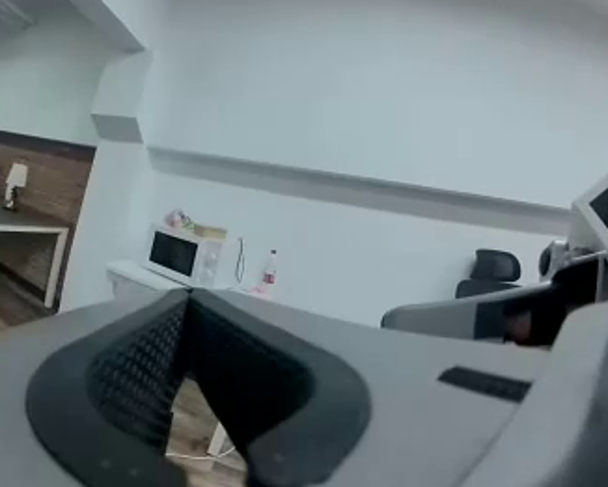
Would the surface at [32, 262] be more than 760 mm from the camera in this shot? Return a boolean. true
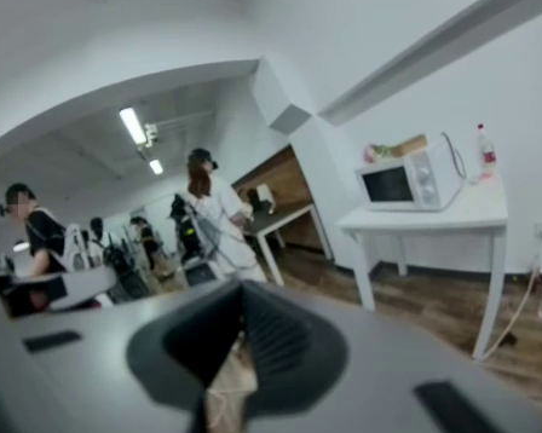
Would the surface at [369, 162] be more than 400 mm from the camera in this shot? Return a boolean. true
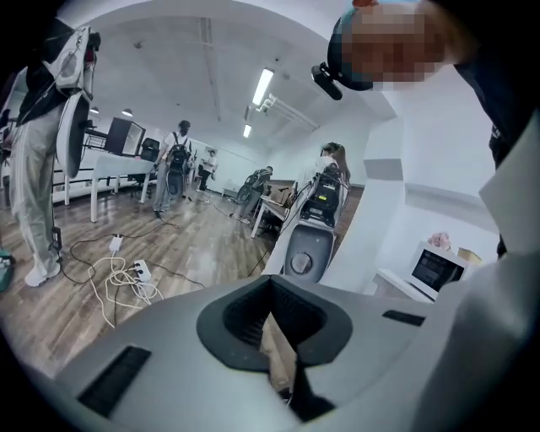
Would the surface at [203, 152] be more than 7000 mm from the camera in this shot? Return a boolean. false
